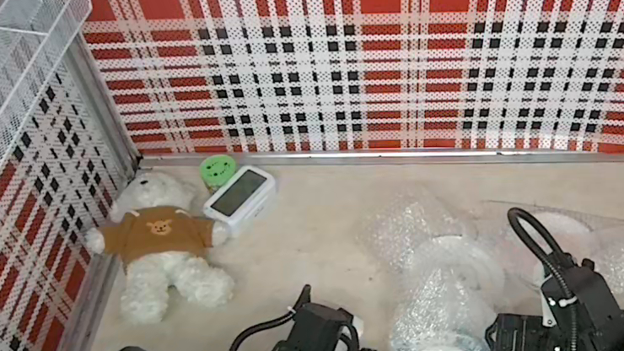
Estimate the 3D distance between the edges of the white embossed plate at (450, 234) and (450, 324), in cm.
18.0
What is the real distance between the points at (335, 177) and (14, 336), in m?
0.590
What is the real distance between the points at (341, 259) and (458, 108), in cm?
39.0
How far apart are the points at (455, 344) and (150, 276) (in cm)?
49.1
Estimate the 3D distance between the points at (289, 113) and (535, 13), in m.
0.499
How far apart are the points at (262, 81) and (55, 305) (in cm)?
52.5
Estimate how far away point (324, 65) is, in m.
1.126
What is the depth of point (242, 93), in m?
1.176
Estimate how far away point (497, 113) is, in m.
1.237
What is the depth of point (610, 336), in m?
0.635
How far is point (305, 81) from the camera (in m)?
1.155
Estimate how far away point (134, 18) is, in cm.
103.5
